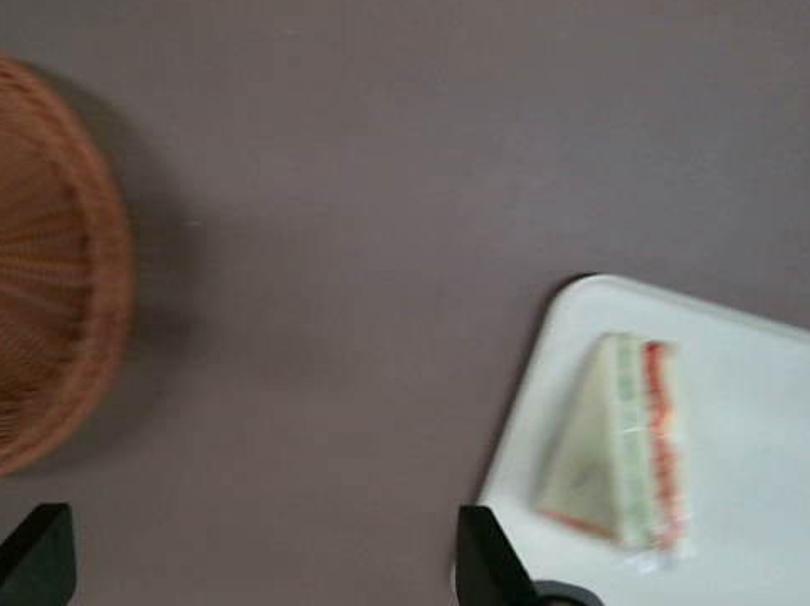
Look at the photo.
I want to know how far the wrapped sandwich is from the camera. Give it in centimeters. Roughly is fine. Roughly 45 cm.
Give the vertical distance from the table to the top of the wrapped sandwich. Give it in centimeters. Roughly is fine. Its top is 2 cm up.
